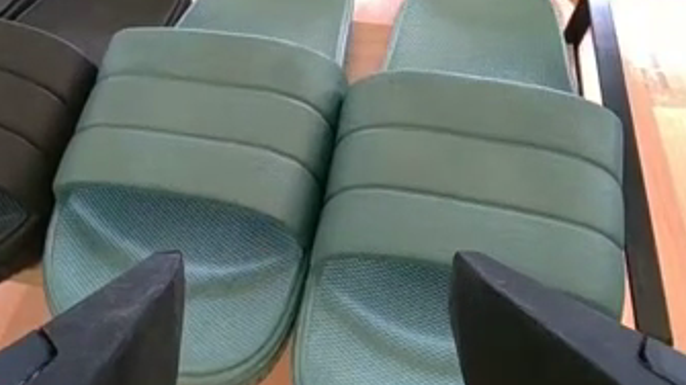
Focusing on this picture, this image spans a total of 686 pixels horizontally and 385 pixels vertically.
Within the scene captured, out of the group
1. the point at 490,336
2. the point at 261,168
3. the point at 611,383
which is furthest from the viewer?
the point at 261,168

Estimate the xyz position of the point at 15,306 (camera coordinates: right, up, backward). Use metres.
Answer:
(-0.213, -0.074, -0.410)

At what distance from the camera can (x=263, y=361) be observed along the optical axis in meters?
0.211

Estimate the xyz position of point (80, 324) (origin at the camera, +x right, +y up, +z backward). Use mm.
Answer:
(-30, -15, -73)

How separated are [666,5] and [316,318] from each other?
1.975 ft

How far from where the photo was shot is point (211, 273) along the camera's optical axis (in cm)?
24.0

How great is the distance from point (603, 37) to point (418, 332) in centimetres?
17.3

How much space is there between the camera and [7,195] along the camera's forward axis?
24.1cm

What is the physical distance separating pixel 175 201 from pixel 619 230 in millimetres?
154

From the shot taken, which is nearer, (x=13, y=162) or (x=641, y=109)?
(x=13, y=162)

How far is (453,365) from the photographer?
0.744 ft

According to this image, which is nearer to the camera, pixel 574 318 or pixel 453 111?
pixel 574 318

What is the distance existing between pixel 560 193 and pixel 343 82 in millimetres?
90

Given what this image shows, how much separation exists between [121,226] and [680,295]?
362 millimetres

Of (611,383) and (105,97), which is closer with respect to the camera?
(611,383)

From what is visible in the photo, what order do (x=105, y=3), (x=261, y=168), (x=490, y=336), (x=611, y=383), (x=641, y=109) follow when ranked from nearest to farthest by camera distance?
(x=611, y=383)
(x=490, y=336)
(x=261, y=168)
(x=105, y=3)
(x=641, y=109)

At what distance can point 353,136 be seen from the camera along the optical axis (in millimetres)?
235

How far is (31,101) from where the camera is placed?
0.246 meters

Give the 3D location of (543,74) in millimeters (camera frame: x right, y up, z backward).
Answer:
(89, 54, -310)

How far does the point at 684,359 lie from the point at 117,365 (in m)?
0.060

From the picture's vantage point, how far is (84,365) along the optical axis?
64mm

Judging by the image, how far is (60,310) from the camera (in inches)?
8.59

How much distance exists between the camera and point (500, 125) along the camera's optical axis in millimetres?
231
